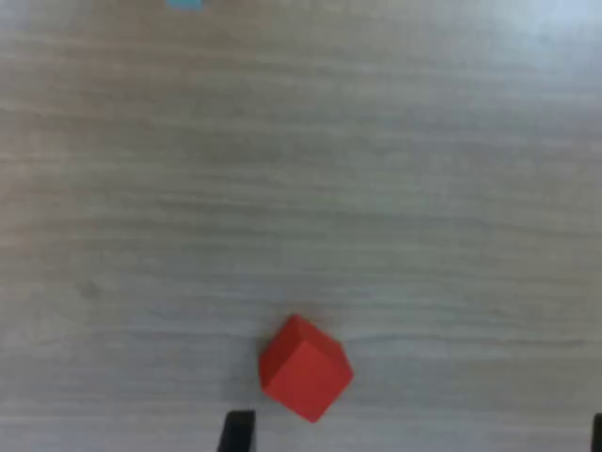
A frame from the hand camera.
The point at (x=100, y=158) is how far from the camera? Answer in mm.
Close to 206 mm.

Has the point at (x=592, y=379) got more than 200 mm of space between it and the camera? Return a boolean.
True

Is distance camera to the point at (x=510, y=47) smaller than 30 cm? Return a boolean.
True

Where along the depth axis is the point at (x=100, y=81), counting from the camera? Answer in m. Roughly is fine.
0.20 m or so.

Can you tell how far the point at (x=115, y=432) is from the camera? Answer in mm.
237 mm or so.

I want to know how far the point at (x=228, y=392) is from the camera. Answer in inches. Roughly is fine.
Around 9 in.

